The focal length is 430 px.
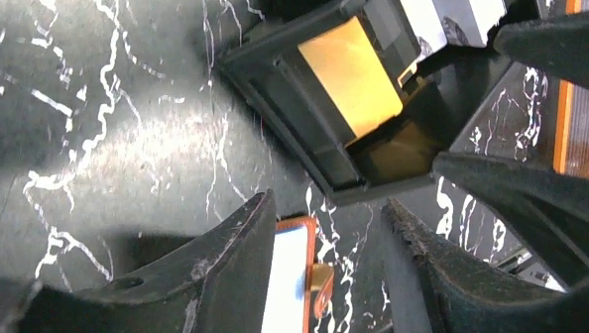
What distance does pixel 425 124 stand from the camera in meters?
0.26

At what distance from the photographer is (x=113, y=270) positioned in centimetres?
23.3

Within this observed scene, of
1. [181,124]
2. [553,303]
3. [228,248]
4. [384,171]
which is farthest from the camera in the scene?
[384,171]

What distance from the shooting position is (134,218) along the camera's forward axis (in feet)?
0.76

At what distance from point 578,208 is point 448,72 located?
7.04 inches

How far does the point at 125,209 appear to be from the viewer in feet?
0.75

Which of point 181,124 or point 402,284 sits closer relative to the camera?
point 402,284

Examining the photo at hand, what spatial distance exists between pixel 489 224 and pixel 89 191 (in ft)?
1.28

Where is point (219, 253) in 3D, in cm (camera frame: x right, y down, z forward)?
(-1.6, 1.9, 9.5)

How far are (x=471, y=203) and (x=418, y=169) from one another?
0.21 meters

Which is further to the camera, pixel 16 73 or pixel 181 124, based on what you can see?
pixel 181 124

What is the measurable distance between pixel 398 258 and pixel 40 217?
0.17 meters

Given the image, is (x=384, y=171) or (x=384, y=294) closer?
(x=384, y=171)

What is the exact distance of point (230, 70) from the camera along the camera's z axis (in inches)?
8.47

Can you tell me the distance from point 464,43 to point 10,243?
0.917 feet

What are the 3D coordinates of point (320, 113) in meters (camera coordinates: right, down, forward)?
(0.015, -0.029, 0.235)

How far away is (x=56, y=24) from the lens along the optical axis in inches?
7.42

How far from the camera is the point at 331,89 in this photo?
25.1 cm

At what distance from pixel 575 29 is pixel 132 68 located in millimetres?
193

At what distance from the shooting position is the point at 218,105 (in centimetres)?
24.0

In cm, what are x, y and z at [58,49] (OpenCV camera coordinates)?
(-10.1, -5.1, 19.2)

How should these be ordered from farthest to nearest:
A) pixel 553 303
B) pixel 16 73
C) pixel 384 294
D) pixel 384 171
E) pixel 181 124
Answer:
pixel 384 294
pixel 384 171
pixel 181 124
pixel 16 73
pixel 553 303

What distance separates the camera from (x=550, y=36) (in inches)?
6.33
